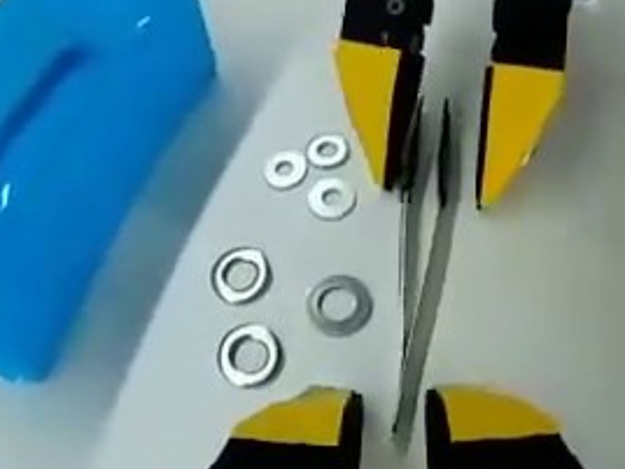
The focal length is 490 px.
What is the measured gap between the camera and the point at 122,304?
0.15m

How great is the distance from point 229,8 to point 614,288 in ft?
0.73

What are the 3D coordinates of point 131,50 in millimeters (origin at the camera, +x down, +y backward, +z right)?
(-60, -152, -64)

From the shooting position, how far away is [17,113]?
215mm

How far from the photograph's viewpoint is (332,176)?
17.1 centimetres

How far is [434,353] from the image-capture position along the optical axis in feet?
0.43

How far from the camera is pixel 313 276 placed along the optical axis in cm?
15.1

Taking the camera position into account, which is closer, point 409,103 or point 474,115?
point 409,103

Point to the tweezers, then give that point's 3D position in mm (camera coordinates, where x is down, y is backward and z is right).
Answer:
(430,281), at (14, -144, 35)

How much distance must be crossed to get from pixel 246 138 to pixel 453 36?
0.10 meters

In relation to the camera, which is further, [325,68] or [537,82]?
[325,68]

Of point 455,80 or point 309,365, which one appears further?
point 455,80

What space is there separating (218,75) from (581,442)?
0.20m

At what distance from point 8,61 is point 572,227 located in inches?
10.30

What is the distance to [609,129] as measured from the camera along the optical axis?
0.530ft

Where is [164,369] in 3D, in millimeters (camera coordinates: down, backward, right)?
(41, -142, -46)

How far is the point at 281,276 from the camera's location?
0.15 metres

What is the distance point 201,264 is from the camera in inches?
6.27
